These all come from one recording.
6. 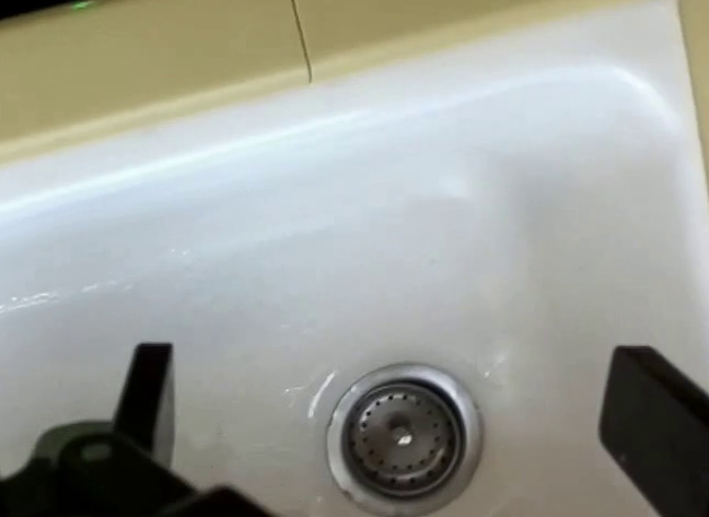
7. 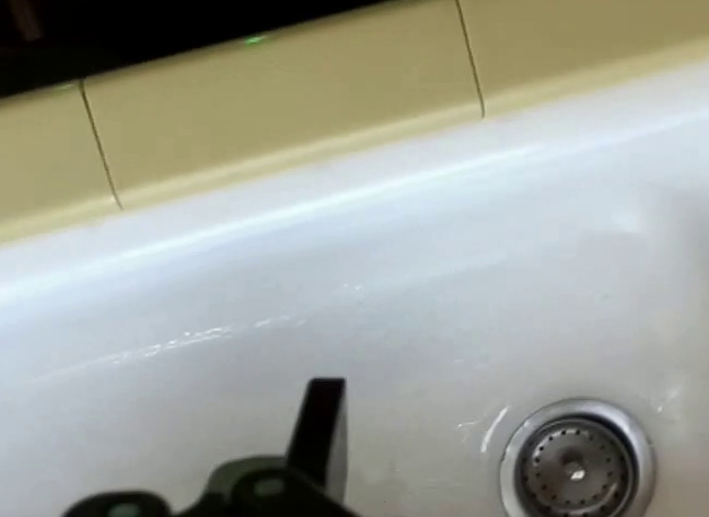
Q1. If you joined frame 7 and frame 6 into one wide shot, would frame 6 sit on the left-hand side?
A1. no

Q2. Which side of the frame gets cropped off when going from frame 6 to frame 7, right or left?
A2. right

